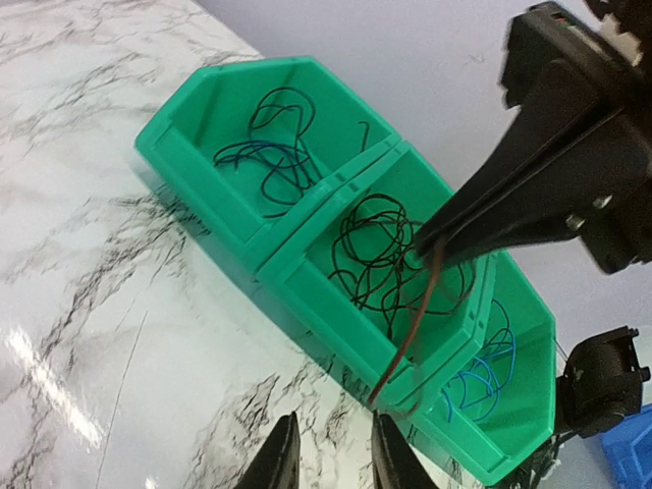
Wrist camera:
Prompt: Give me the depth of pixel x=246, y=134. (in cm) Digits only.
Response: 29.2

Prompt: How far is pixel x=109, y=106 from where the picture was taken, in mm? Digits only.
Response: 225

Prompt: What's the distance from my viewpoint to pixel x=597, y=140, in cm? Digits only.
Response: 7.5

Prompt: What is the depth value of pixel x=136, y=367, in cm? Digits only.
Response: 15.5

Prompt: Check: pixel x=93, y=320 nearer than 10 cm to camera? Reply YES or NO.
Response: NO

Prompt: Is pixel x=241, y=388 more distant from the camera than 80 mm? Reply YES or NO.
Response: YES

